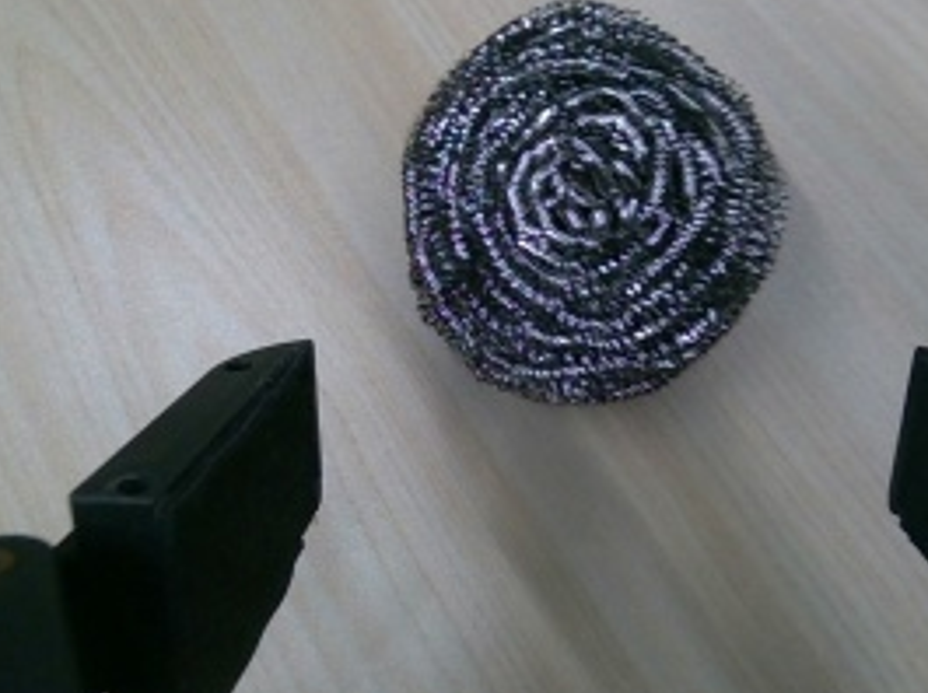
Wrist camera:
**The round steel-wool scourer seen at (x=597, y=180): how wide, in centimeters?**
5.6 centimeters

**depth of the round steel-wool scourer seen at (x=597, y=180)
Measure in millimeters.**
108 millimeters

